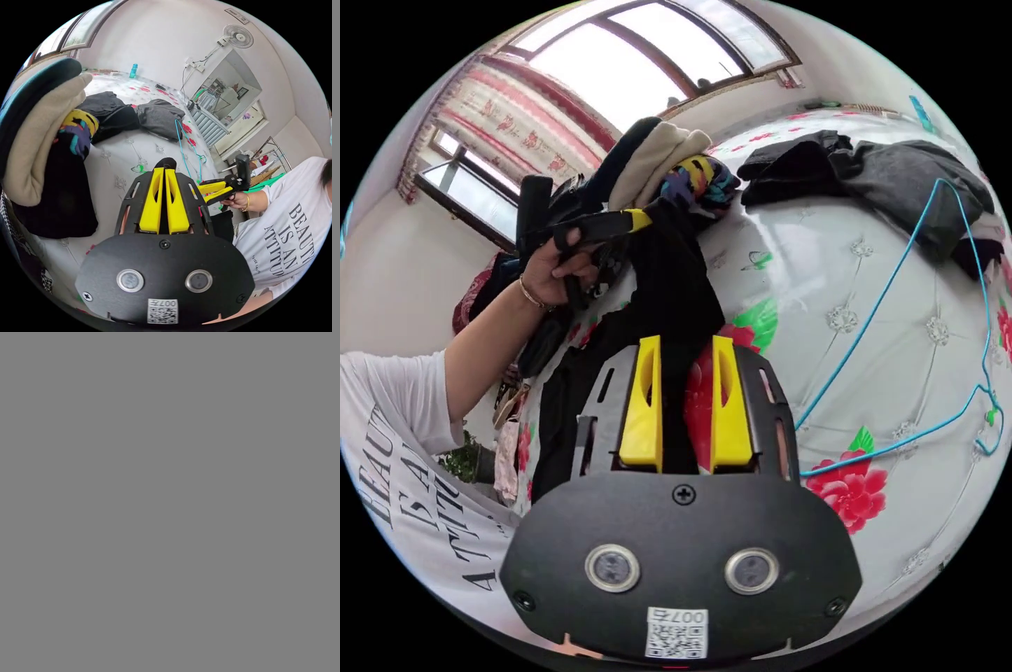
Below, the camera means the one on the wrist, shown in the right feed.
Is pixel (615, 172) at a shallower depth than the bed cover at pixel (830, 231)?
No
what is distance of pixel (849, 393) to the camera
14.3 centimetres
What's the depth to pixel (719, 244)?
37.5 centimetres
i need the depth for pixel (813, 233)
24.4 centimetres
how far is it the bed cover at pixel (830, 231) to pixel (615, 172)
43.6 centimetres
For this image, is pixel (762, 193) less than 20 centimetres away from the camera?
No
